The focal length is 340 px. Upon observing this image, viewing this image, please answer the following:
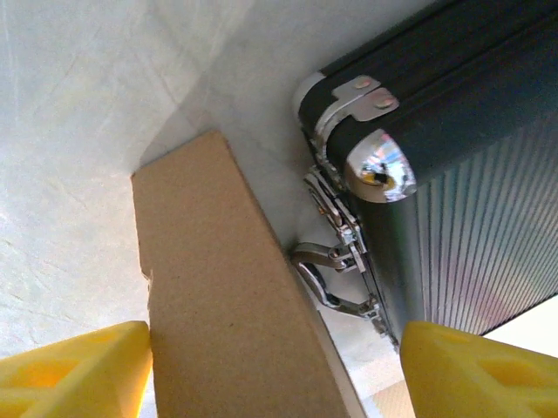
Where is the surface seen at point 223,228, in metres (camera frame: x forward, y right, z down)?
(0.110, -0.016, 0.006)

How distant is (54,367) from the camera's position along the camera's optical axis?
0.233 ft

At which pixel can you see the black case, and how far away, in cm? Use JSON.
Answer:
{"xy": [463, 165], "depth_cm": 10.2}

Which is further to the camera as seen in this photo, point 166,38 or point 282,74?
point 282,74

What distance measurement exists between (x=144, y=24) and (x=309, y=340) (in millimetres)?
103

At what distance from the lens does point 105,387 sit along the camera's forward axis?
7.0 centimetres

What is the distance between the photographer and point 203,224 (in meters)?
0.114

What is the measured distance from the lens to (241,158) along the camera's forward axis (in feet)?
0.504

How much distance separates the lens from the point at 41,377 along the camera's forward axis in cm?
7.1

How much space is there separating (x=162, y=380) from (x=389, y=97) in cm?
10.2

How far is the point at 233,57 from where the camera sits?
0.398ft

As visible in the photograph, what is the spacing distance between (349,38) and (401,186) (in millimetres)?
70

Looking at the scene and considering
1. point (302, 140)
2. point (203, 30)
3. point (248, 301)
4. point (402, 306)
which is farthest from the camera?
point (402, 306)

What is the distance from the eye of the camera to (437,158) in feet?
0.316

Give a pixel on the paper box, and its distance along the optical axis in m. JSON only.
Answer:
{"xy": [228, 300], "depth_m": 0.092}

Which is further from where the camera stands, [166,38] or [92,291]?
[92,291]

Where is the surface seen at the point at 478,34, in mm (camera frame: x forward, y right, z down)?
(106, 64, -55)

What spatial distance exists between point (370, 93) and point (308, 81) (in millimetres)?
28

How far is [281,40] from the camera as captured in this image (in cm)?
12.4
